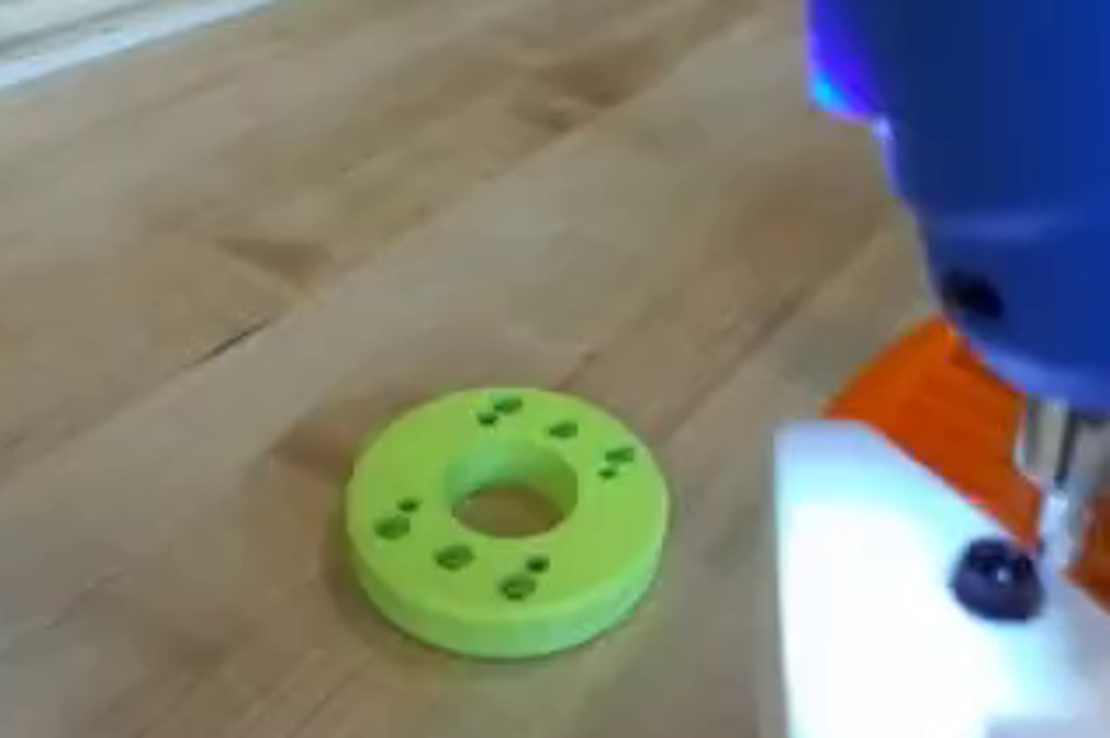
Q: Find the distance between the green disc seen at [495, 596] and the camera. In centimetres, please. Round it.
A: 33
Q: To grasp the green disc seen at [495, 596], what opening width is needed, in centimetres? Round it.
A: 9
